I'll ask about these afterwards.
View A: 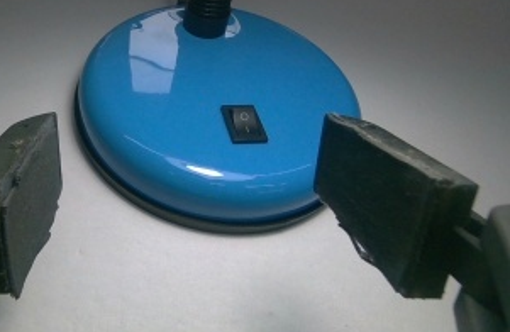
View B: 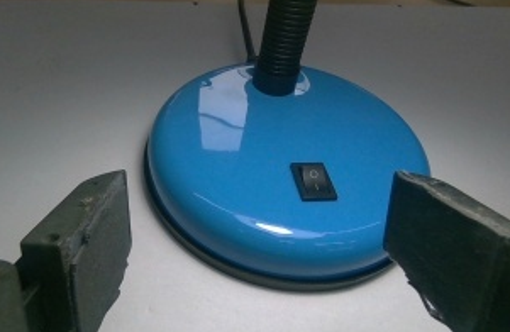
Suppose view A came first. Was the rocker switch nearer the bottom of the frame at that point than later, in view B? no
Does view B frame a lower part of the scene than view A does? no
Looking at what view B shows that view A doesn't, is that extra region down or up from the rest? up
